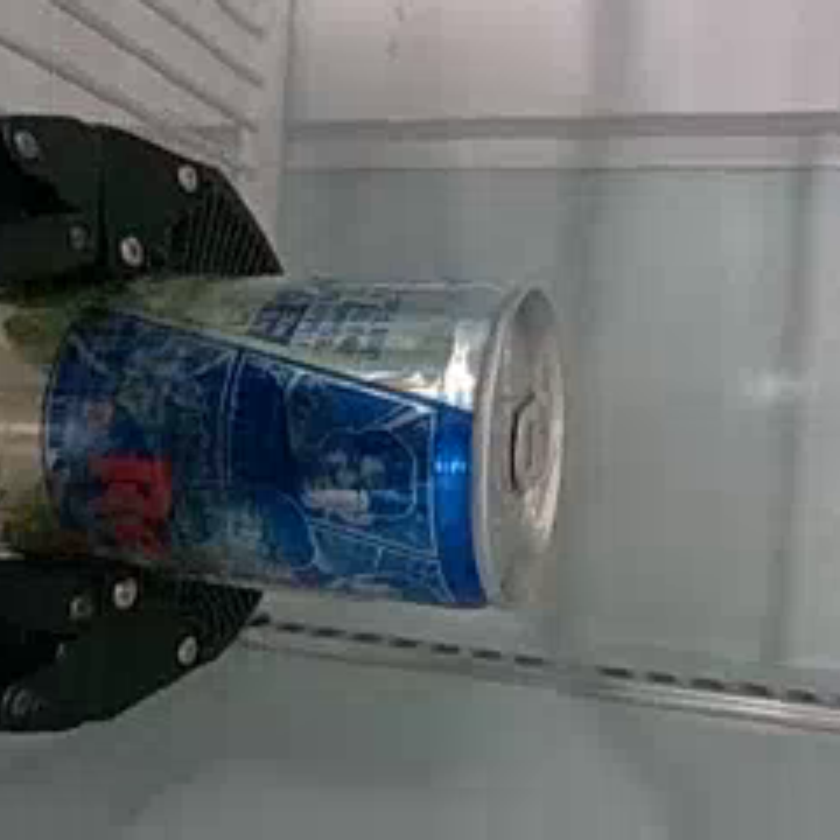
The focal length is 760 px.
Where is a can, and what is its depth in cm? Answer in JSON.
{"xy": [260, 428], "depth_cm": 11.6}
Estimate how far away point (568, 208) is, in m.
0.278
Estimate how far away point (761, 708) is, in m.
0.228
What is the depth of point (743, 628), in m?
0.265
